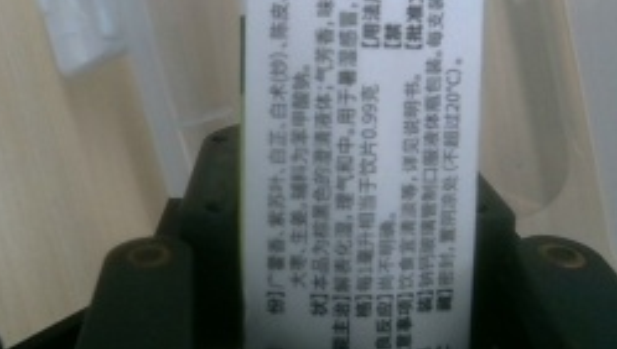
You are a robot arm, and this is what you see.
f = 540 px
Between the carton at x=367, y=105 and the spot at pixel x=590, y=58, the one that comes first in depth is the carton at x=367, y=105.
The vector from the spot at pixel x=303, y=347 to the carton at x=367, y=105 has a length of 0.032 meters.
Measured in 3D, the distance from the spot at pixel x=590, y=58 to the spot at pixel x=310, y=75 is 0.265 meters.
